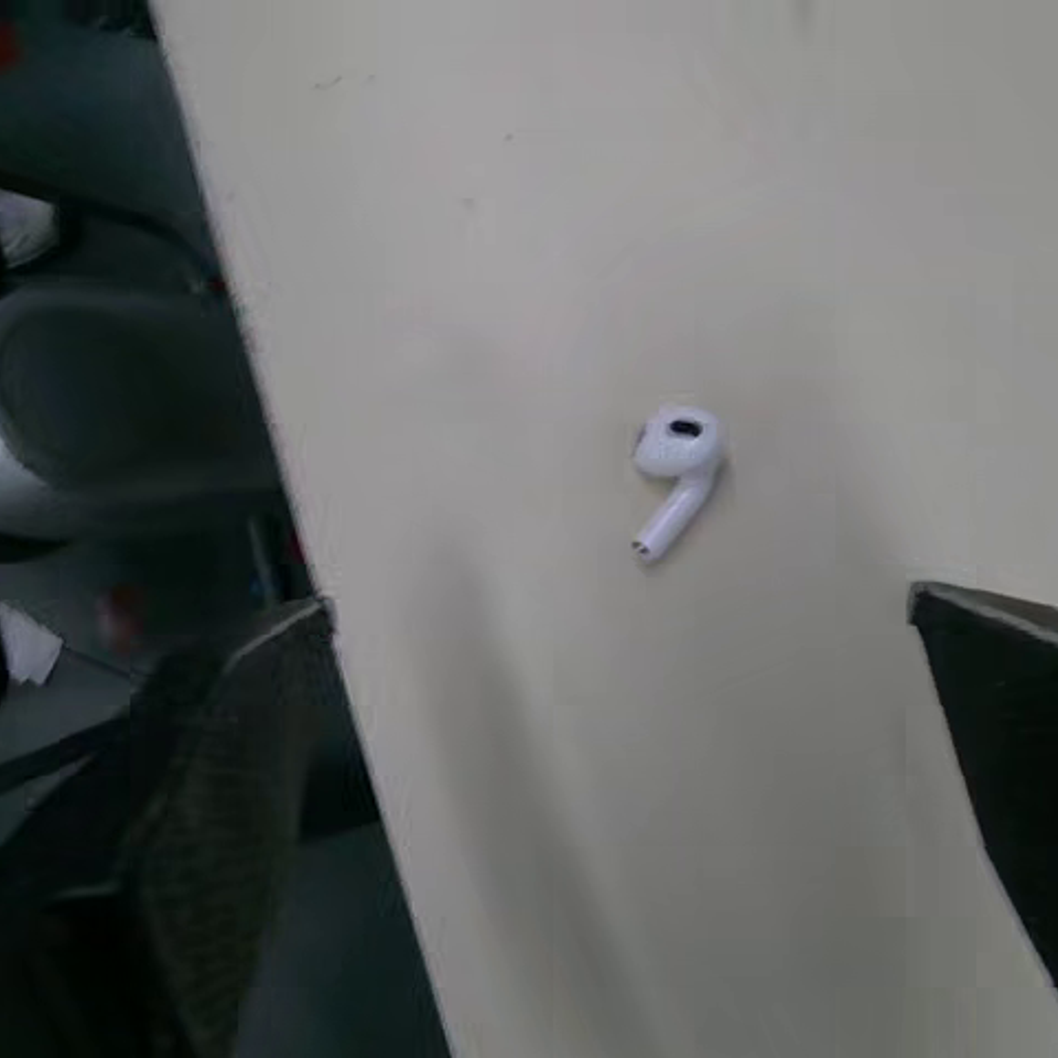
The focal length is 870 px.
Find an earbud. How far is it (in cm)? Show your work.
Location: (682, 439)
Endpoints: (677, 406), (677, 536)
Size in the image = 536 - 406 = 130 px
Physical size: about 2.6 cm
Depth = focal length * physical size / size in the image = 870 * 2.6 / 130 = 17.4 cm
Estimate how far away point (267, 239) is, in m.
0.184
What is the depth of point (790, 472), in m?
0.173
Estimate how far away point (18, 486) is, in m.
0.287
